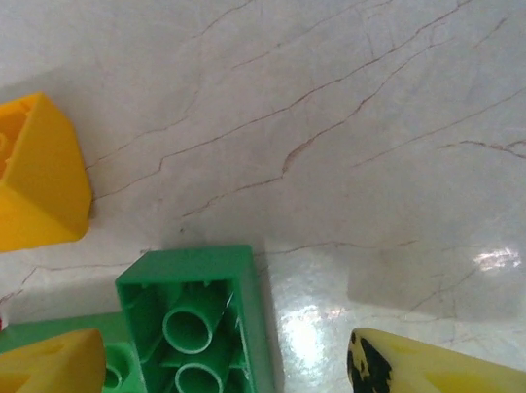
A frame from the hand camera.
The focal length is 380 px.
If the image were mirrored left-to-right, which side would the inverted green brick at (204, 340) be on relative to the yellow-orange brick at (10, 175), right or left?
left
If a pointer landed on the yellow-orange brick at (10, 175) when it was meant for the inverted green brick at (204, 340), which direction would correct it, right or left?
right
